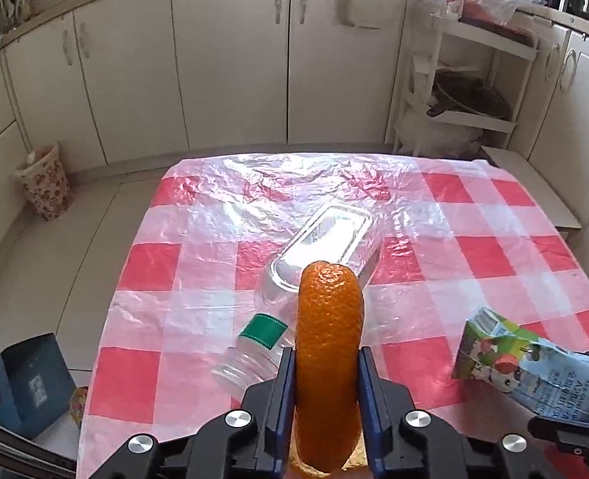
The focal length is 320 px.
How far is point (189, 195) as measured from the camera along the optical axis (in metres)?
0.35

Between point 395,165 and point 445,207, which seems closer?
point 445,207

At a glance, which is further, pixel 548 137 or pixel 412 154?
pixel 412 154

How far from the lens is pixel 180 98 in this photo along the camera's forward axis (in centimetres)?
100.8

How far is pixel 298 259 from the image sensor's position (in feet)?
0.63

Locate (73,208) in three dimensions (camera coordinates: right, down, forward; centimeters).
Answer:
(-88.1, -14.6, 106.8)

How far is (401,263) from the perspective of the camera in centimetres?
28.1

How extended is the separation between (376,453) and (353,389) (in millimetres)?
36

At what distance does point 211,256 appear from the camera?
28.4 cm

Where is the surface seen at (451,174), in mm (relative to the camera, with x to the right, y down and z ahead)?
(206, -91, 391)

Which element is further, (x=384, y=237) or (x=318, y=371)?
(x=384, y=237)

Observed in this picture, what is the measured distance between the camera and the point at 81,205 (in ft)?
3.54

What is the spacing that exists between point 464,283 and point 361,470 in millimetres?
188

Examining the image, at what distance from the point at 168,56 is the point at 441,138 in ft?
3.07

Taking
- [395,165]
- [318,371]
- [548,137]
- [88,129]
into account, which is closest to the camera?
[318,371]

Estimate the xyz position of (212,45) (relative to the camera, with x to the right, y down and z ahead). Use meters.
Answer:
(-0.274, -0.631, 0.891)

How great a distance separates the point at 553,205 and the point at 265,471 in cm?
93.0

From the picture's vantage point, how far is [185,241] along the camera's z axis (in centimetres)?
29.9

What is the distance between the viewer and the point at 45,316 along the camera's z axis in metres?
0.72

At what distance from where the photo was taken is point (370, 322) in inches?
9.30

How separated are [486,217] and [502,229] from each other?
24 millimetres

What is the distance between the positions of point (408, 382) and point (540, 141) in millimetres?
962

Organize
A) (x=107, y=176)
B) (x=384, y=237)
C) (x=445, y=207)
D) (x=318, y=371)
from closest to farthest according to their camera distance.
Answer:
(x=318, y=371), (x=384, y=237), (x=445, y=207), (x=107, y=176)
